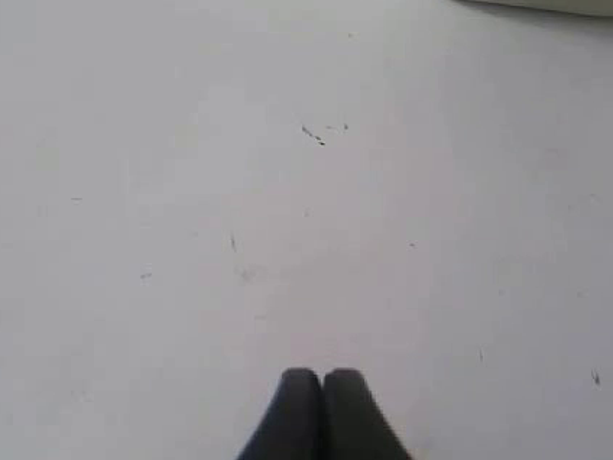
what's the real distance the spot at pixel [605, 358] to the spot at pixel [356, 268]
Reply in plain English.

About 10 centimetres, straight-line.

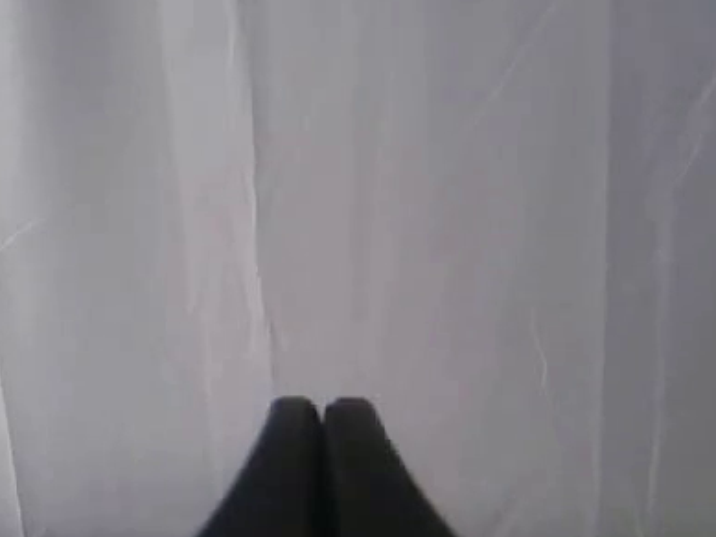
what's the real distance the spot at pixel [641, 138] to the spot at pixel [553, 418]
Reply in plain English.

About 22 centimetres, straight-line.

